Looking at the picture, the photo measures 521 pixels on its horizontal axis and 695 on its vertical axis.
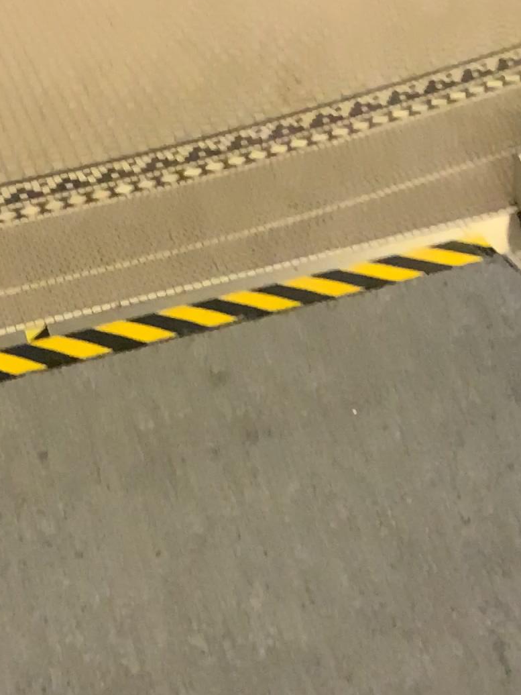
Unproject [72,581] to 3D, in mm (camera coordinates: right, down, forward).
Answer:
(-310, 385, 1719)

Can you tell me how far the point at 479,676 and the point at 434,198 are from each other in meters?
1.43

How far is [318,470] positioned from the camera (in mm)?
1914

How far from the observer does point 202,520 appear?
1.82 metres

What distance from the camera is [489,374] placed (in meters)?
2.10

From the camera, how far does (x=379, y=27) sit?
3664 mm

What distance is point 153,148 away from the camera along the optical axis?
298 cm

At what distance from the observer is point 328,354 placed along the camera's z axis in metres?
2.19

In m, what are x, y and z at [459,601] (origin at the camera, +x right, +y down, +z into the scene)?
(0.31, 0.40, 1.66)

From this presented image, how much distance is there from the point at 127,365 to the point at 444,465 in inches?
26.9

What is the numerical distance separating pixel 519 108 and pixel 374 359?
128cm

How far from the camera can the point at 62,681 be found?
1.55m

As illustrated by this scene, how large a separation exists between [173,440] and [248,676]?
0.56 meters

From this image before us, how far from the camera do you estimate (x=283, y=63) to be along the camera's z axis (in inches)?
136

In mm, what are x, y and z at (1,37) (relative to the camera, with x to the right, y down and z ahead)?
(-900, -1073, 3735)

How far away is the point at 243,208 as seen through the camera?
269 cm
